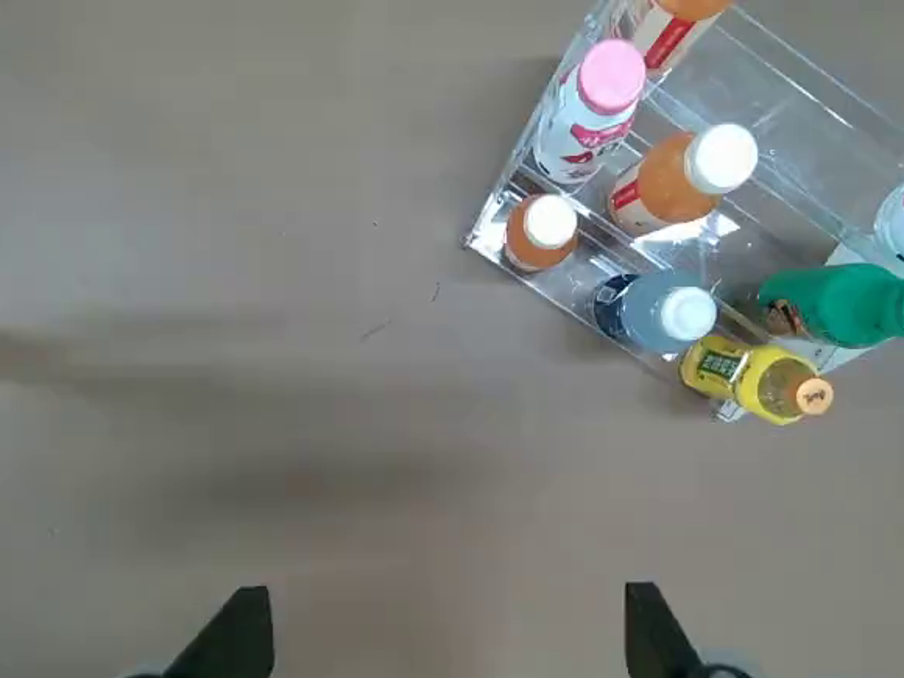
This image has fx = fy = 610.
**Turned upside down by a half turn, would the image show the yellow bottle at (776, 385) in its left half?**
Yes

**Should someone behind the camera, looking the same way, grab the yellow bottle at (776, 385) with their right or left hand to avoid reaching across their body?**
Right

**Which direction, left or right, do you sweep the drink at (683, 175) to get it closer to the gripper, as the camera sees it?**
Left

